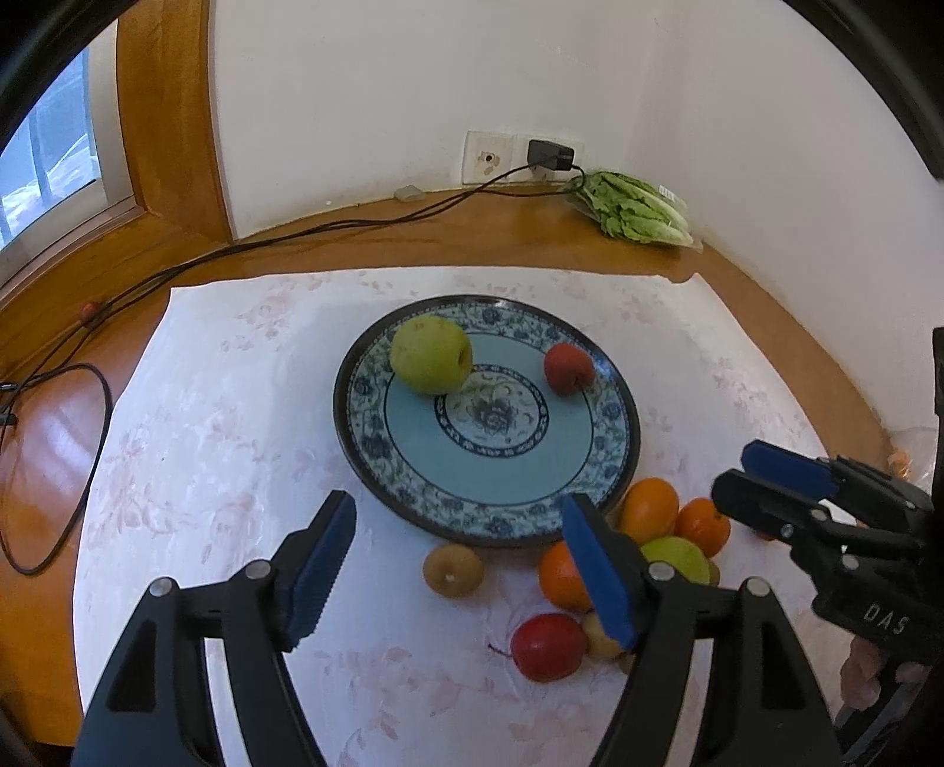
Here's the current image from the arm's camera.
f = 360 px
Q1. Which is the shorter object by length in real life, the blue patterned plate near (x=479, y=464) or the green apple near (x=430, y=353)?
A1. the green apple

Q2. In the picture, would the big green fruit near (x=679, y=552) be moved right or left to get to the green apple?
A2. left

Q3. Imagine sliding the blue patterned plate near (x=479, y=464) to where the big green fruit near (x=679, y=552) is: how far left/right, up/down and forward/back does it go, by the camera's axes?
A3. 8.6cm to the right, then 3.4cm down, then 5.7cm back

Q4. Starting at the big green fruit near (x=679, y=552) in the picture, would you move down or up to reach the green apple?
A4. up

